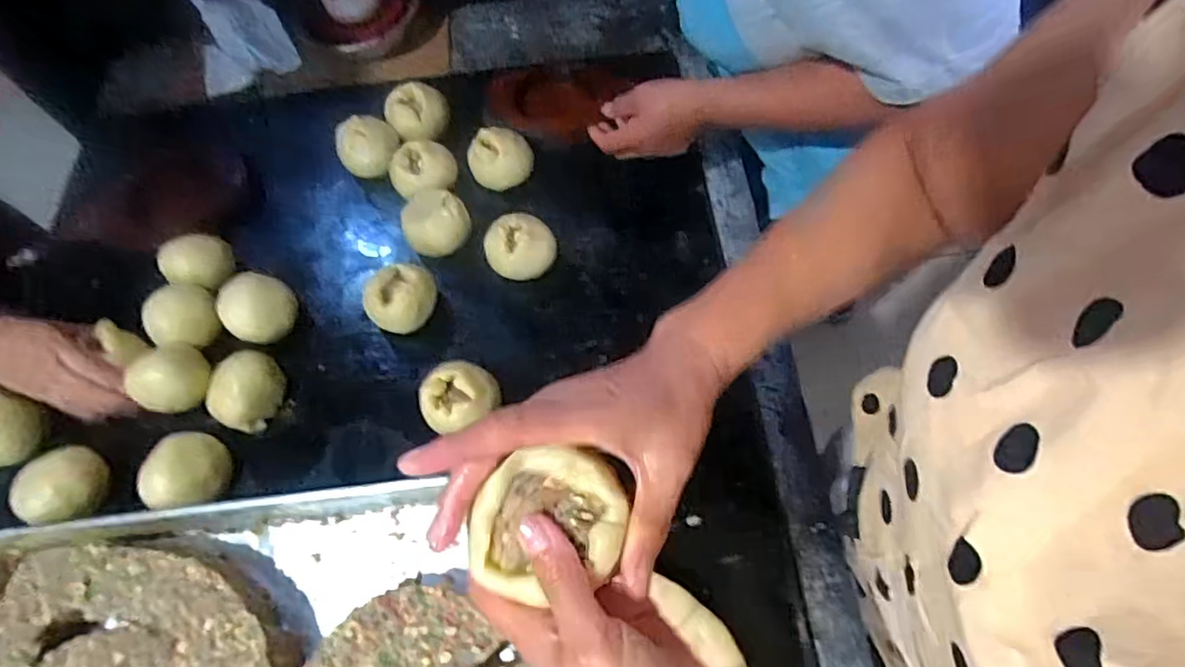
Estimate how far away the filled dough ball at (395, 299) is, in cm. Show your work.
Edges: (361, 299), (437, 299)
Real span: about 8.5 cm
Span in pixels = 437 - 361 = 76 px
Focal length: about 600 px
Depth = focal length * real span / span in pixels = 600 * 8.5 / 76 = 67.1 cm
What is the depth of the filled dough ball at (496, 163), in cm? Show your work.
Edges: (466, 158), (534, 158)
Real span: about 8.4 cm
Span in pixels = 534 - 466 = 68 px
Depth = focal length * real span / span in pixels = 600 * 8.4 / 68 = 74.1 cm
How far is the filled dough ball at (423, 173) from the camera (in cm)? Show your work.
Edges: (388, 169), (458, 169)
Real span: about 8.7 cm
Span in pixels = 458 - 388 = 70 px
Depth = focal length * real span / span in pixels = 600 * 8.7 / 70 = 74.6 cm
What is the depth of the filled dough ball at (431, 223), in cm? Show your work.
Edges: (400, 223), (471, 223)
Real span: about 8.4 cm
Span in pixels = 471 - 400 = 71 px
Depth = focal length * real span / span in pixels = 600 * 8.4 / 71 = 71.0 cm
